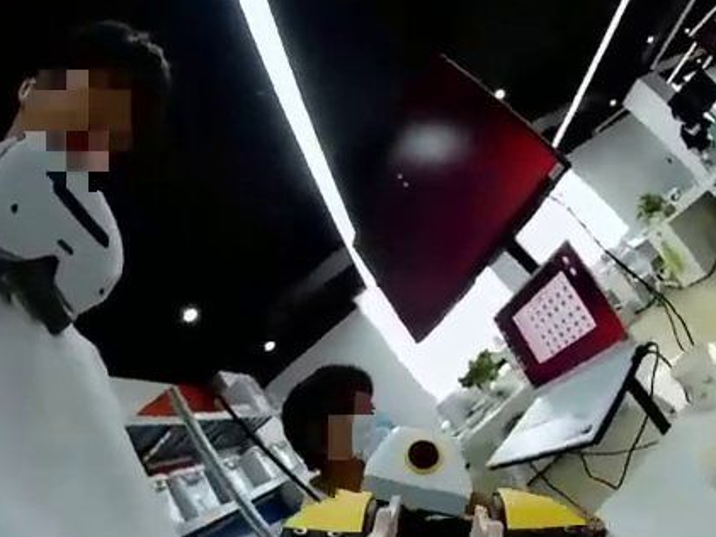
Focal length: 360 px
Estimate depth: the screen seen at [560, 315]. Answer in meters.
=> In camera coordinates, the screen seen at [560, 315] has a depth of 0.66 m.
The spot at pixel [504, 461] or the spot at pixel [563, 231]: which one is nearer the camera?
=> Of the spot at pixel [563, 231] and the spot at pixel [504, 461], the one nearer the lens is the spot at pixel [504, 461].
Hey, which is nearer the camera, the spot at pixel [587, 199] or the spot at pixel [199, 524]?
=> The nearer to the camera, of the spot at pixel [587, 199] and the spot at pixel [199, 524], is the spot at pixel [199, 524].
